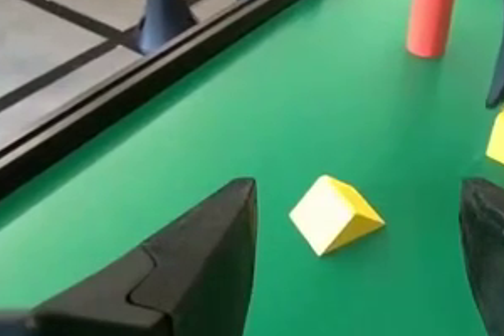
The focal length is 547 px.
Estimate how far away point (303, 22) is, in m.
0.446
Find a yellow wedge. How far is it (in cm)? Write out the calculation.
Location: (336, 215)
Edge pixels: (308, 189), (354, 241)
Apparent size = sqrt((354 - 308)**2 + (241 - 189)**2) = 69 px
Actual size ~ 3.5 cm
Distance from the camera = focal length * actual size / apparent size = 547 * 3.5 / 69 = 27.7 cm
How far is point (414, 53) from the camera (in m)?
0.412
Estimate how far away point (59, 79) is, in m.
1.855
